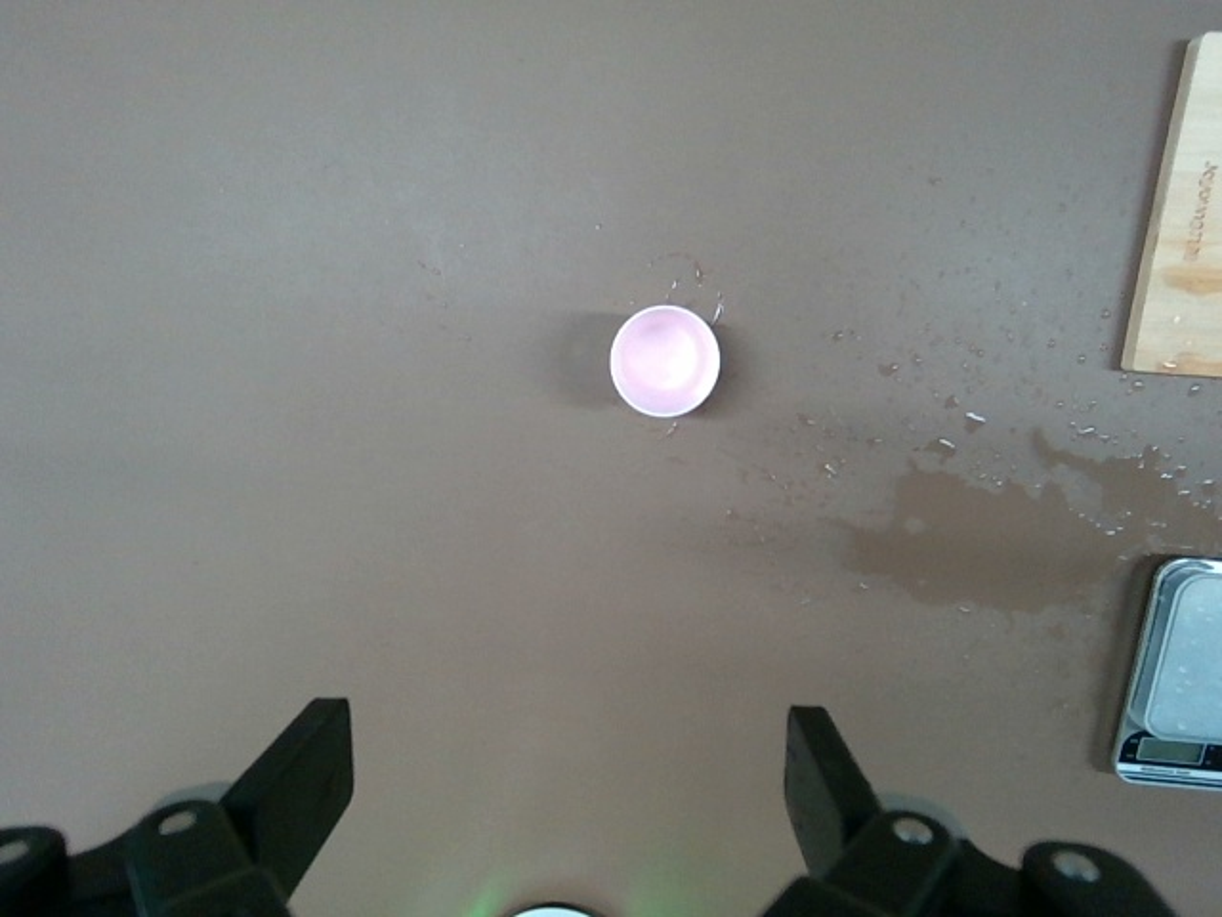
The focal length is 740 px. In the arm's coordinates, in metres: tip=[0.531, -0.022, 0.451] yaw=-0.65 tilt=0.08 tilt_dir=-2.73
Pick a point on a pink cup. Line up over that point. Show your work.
Pink cup: pixel (663, 352)
Where the gripper would land: (626, 453)
Gap right in the image ≈ 0.030 m
Gap up in the image ≈ 0.082 m
Image right, in the arm's axes = (cos(yaw), sin(yaw)) = (cos(-0.65), sin(-0.65)) = (0.796, -0.605)
Image up, in the arm's axes = (-sin(yaw), cos(yaw)) = (0.605, 0.796)
Move = gap right × image right + gap up × image up = 0.030 × (0.796, -0.605) + 0.082 × (0.605, 0.796) = (0.073, 0.047) m
Goal = tip + move = (0.531, -0.022) + (0.073, 0.047) = (0.604, 0.025) m
Distance to move = √(0.073² + 0.047²) = 0.087 m
Lined up before the move (within 0.02 m)? 0.087 ≥ 0.02, so no
